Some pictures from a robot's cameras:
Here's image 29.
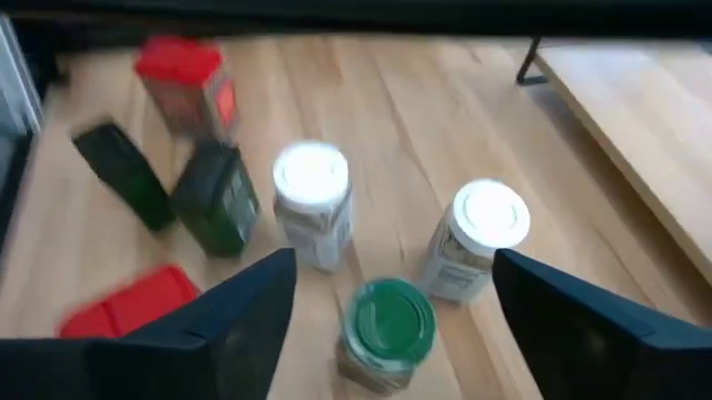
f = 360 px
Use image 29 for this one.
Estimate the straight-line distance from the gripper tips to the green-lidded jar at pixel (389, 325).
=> 72 mm in a straight line.
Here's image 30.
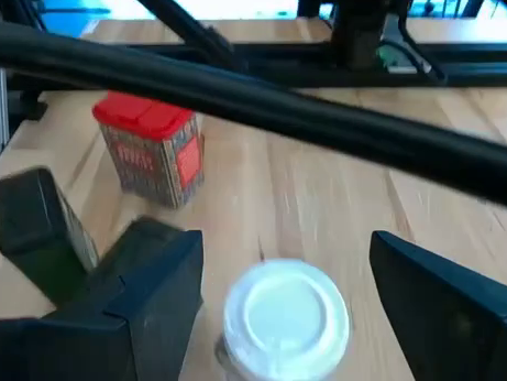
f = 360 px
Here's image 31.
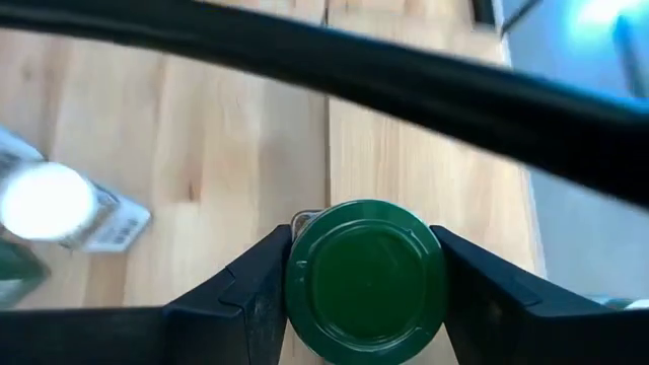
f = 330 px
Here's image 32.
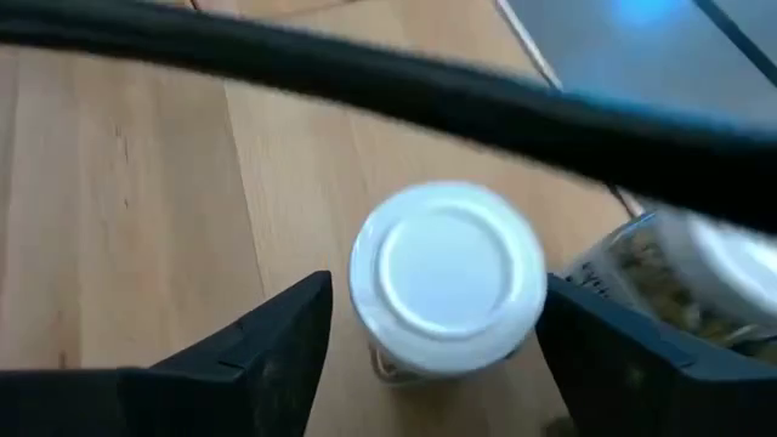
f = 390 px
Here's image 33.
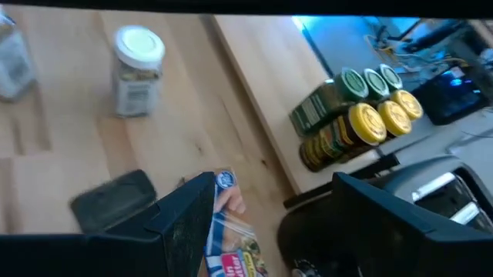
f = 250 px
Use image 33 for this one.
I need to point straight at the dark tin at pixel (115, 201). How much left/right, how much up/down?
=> Just 116 mm left and 58 mm down.
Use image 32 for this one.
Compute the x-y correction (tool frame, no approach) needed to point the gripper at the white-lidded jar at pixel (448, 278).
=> Adjust 1 mm right and 13 mm up.
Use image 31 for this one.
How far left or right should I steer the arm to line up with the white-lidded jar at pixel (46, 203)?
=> My estimate is 175 mm left.
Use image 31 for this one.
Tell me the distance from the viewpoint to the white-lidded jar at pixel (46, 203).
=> Around 187 mm.
